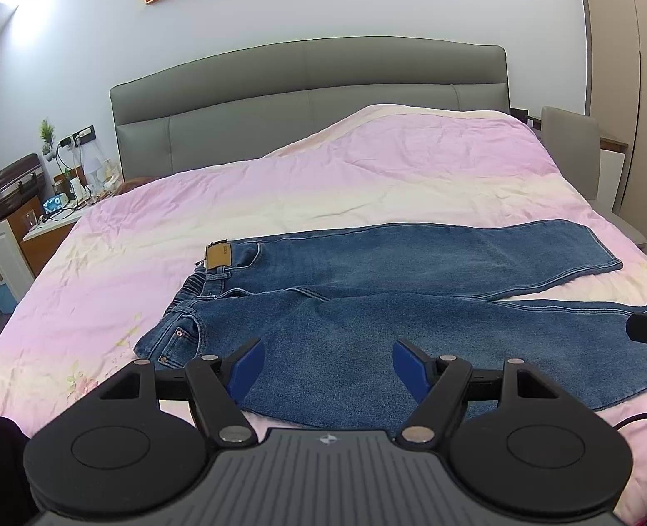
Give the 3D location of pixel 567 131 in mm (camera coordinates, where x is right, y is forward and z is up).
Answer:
(1110, 1014, 615)

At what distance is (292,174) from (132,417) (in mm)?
949

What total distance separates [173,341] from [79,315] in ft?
1.084

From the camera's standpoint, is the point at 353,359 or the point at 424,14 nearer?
the point at 353,359

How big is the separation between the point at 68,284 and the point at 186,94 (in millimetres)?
1015

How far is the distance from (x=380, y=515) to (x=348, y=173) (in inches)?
37.47

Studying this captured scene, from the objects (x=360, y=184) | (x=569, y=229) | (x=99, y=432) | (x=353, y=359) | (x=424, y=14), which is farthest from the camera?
(x=424, y=14)

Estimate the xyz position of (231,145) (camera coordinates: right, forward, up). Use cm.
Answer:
(-39.6, 124.9, 50.8)

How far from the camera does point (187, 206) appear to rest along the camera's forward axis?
2.841ft

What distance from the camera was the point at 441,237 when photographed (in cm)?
63.7

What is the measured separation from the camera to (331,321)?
1.454ft

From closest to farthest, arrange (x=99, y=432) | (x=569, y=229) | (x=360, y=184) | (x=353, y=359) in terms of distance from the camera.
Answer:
(x=99, y=432) → (x=353, y=359) → (x=569, y=229) → (x=360, y=184)

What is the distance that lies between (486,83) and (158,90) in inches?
62.76

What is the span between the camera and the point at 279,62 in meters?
1.174

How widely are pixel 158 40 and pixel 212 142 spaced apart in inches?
28.92

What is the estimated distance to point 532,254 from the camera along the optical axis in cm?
56.4

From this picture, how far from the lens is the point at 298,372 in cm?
39.5

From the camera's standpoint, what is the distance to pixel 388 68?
1.195m

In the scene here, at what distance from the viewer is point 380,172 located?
3.013 ft

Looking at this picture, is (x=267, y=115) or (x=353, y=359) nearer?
(x=353, y=359)

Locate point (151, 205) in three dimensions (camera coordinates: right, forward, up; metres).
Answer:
(-0.548, 0.885, 0.185)

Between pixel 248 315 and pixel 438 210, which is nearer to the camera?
pixel 248 315

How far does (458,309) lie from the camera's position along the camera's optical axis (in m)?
0.442
